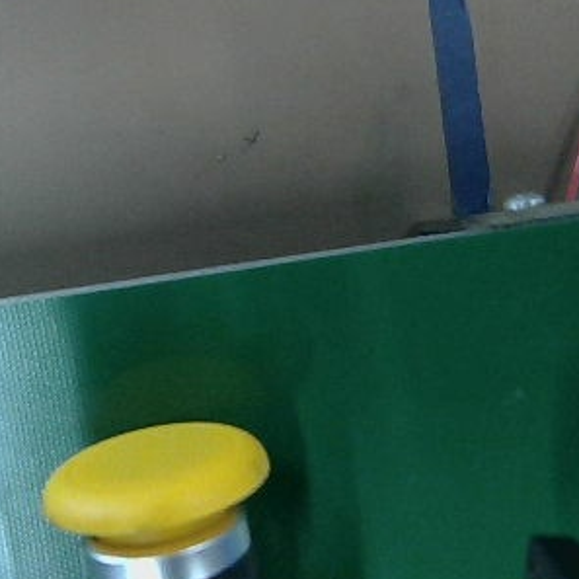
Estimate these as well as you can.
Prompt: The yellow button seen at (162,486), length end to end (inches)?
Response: 1.6

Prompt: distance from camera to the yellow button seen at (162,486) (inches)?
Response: 6.1

